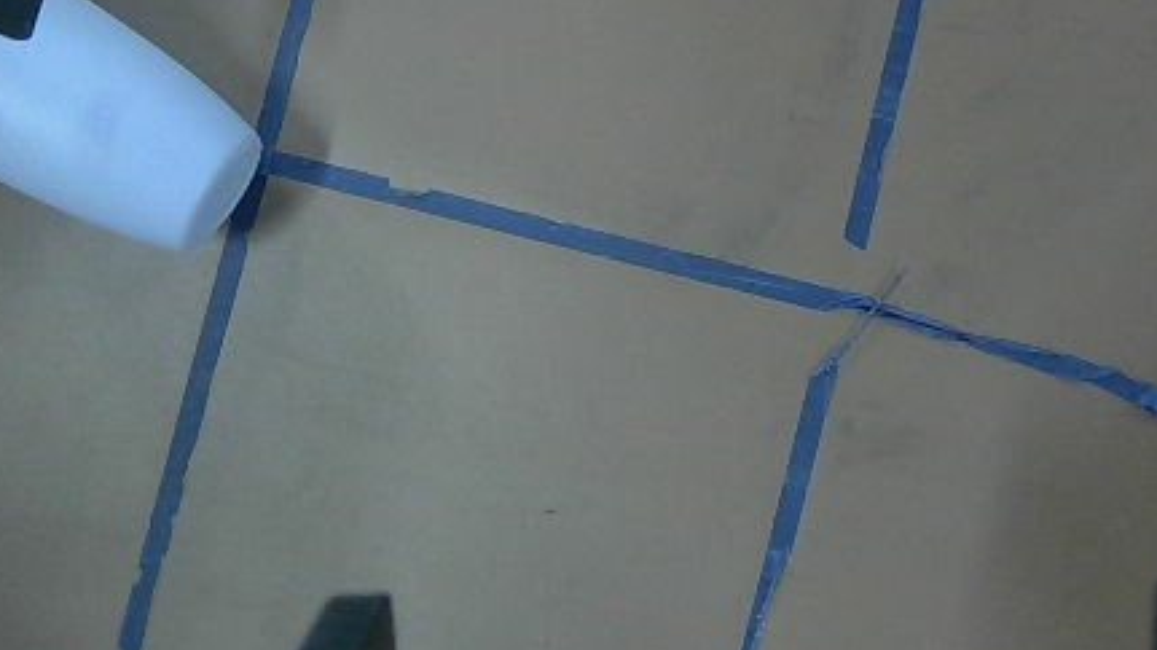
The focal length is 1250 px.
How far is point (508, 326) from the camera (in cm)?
50.7
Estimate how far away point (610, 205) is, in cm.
50.8
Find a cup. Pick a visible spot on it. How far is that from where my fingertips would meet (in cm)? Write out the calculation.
Where the fingertips would meet: at (766, 617), depth ≈ 16.0 cm
Cup: at (81, 116), depth ≈ 44.9 cm
Ahead = object depth - fingertip depth = 44.9 - 16.0 = 28.9 cm
Right of the fingertips ≈ -22.5 cm
Down from the fingertips ≈ -7.6 cm
Total distance = √(ahead² + right² + down²) = √(28.9² + (-22.5)² + (-7.6)²) = 37.4 cm
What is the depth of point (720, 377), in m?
0.503
